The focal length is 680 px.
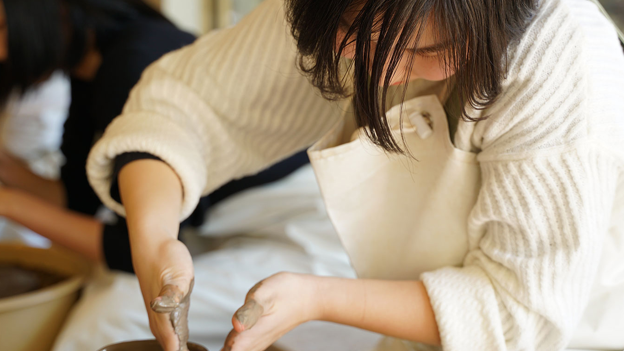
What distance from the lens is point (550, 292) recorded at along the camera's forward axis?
2.35 ft

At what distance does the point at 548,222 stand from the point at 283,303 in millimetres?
298

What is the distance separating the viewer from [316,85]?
723mm

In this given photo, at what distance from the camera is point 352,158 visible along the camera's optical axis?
0.85 metres

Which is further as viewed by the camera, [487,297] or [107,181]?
[107,181]

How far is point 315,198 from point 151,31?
50 centimetres

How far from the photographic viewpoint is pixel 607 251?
31.9 inches

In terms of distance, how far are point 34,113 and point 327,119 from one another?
5.28 ft

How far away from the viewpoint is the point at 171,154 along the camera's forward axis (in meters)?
0.89

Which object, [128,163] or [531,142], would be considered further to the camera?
[128,163]

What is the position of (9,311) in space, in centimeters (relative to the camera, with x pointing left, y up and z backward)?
(53, -24, -124)

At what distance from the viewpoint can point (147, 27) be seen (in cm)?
145

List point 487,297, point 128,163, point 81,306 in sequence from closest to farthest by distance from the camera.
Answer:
point 487,297, point 128,163, point 81,306

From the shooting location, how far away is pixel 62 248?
1535 millimetres

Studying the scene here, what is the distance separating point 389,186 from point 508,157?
20 centimetres

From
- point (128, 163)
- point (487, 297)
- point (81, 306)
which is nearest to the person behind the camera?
point (487, 297)

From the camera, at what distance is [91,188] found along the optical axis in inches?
67.0

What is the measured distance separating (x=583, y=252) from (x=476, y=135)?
18cm

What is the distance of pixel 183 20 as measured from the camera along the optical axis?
9.02 ft

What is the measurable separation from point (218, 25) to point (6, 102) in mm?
1252

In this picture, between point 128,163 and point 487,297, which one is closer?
point 487,297

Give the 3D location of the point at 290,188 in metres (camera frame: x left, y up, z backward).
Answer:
(0.05, -0.03, -1.56)

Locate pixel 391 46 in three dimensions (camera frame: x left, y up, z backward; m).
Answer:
(-0.07, 0.12, -0.60)
